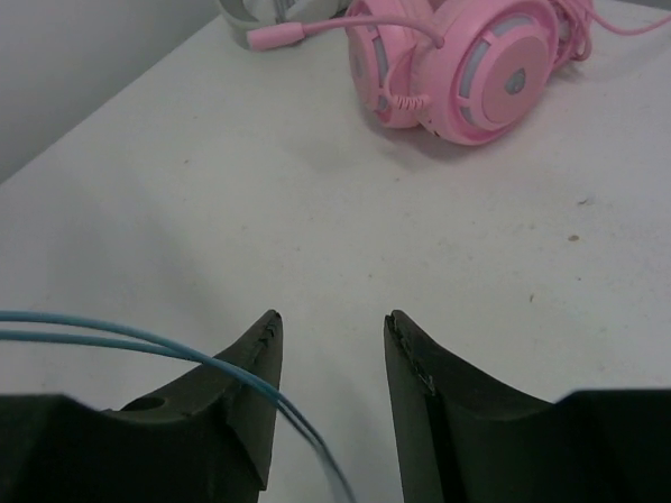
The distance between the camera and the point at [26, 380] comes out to 14.1 in.
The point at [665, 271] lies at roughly 9.2 in from the camera.
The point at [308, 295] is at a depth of 12.0 in.
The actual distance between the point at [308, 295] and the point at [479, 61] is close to 7.2 in.
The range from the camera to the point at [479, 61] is 10.0 in.
